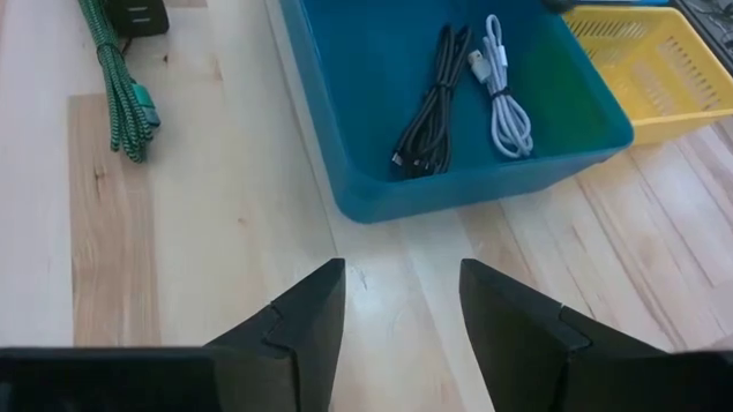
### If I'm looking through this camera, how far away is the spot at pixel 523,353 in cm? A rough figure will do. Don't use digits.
seven centimetres

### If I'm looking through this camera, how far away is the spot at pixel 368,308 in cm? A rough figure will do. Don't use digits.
twenty-two centimetres

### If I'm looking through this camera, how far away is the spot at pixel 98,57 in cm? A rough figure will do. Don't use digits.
twenty-three centimetres

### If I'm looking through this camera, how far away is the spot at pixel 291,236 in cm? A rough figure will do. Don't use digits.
twenty-two centimetres

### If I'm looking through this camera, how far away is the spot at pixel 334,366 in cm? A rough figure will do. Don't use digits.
nine centimetres

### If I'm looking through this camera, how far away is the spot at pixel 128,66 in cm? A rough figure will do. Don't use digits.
twenty-five centimetres

